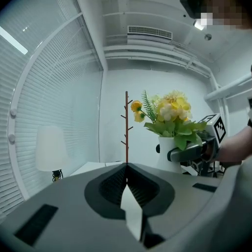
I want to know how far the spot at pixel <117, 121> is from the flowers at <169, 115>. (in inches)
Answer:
37.7 inches
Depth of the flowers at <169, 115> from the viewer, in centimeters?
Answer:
15.7 centimeters
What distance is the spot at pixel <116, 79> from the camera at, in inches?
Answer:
42.3 inches
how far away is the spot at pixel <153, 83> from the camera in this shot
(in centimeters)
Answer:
110.5 centimeters
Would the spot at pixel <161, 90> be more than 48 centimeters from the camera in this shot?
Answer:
yep
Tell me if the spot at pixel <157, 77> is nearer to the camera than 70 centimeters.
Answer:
nope
